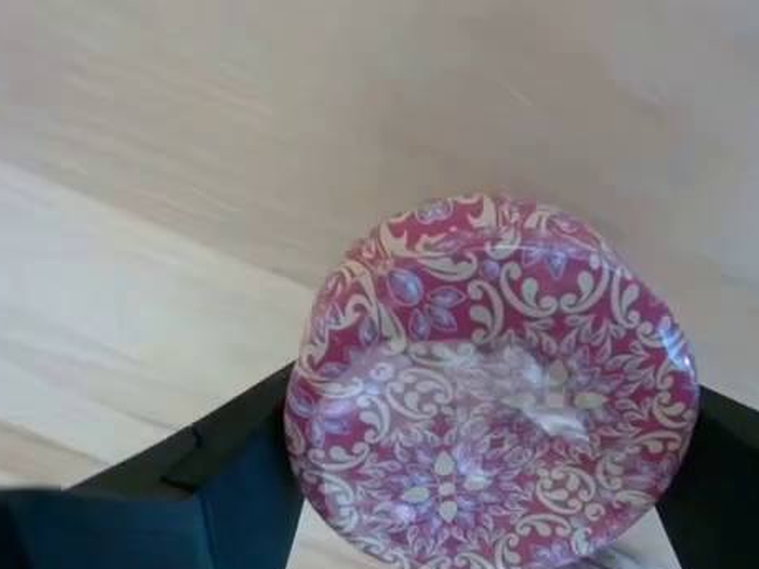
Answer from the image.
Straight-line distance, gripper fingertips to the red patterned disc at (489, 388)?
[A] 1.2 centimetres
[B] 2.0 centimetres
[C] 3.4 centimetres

C

